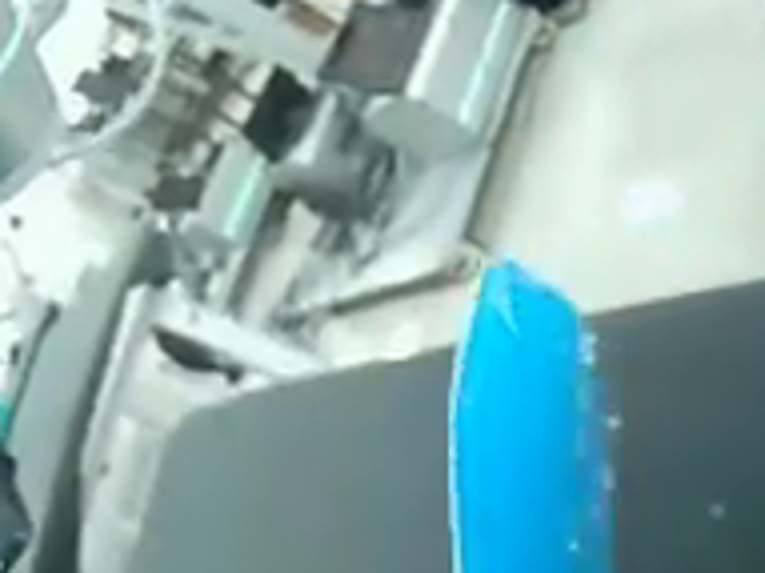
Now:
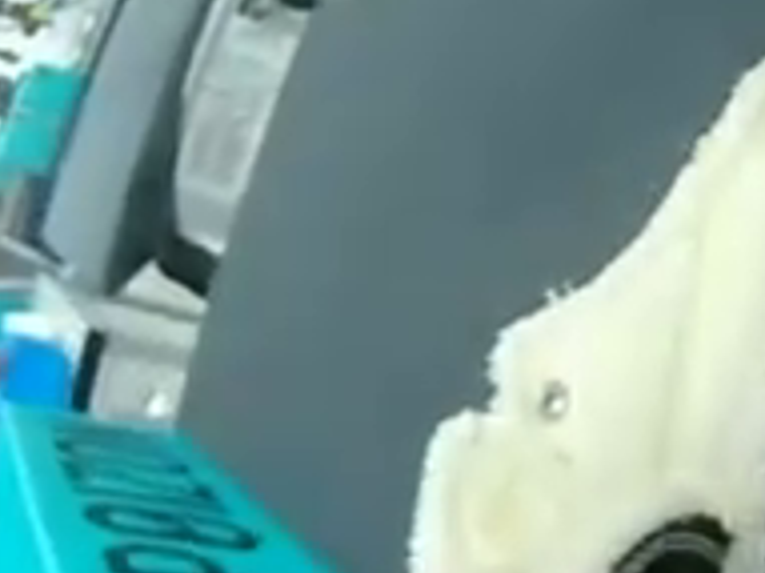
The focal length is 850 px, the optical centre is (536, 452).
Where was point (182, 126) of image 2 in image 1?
[85, 492]
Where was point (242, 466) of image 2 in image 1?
out of view
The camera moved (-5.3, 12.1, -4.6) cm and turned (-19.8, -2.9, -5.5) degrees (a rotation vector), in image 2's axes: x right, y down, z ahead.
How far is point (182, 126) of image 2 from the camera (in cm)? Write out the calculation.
Same point in image 1: (85, 492)
Lens distortion: too large to triangulate
Depth by eye ≈ 110.9 cm
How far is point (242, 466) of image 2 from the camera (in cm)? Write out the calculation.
Same point in image 1: out of view, so can't triangulate
Depth by eye ≈ 54.2 cm
